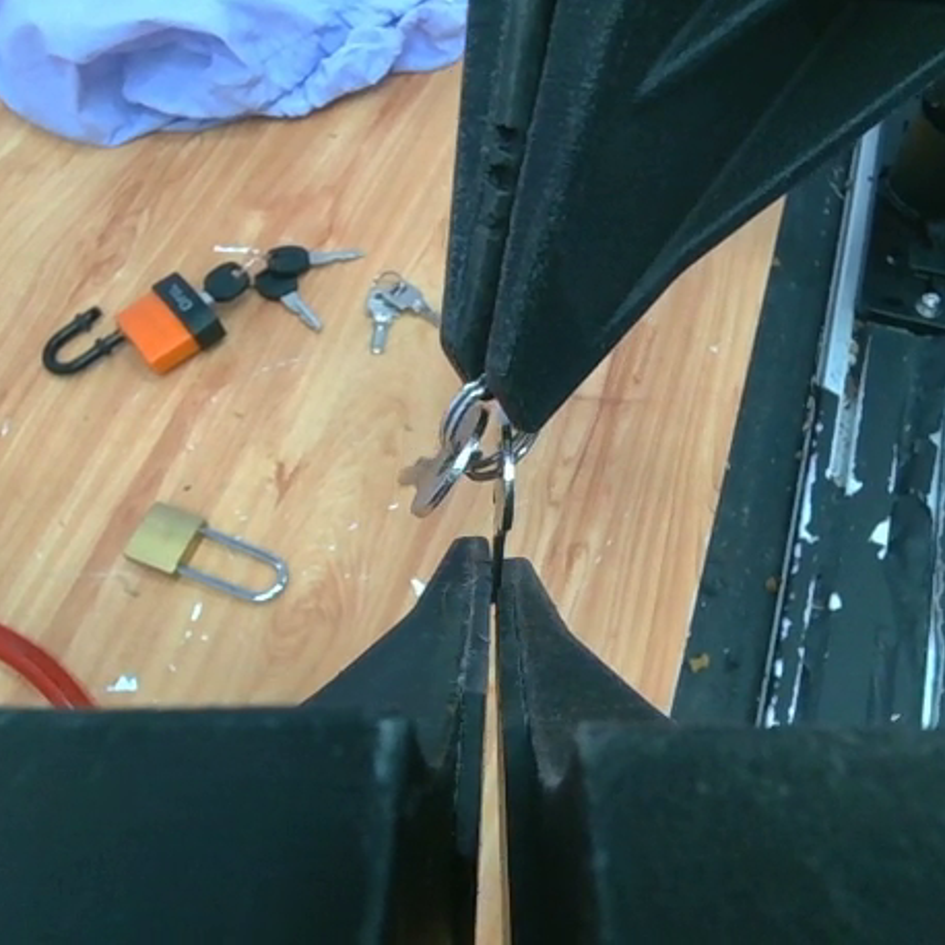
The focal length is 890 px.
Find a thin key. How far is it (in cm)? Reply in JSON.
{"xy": [382, 310], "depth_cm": 48.3}
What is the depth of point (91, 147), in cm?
55.7
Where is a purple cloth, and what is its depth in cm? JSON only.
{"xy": [133, 46], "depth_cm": 50.9}
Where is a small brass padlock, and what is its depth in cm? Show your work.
Pixel: (164, 541)
Endpoints: (139, 528), (288, 583)
Span in the image = √((288 - 139)² + (583 - 528)²) = 159 px
Real span ≈ 7.3 cm
Depth = focal length × real span / span in the image = 890 × 7.3 / 159 = 40.9 cm
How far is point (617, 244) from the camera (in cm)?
9.9
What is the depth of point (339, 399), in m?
0.456
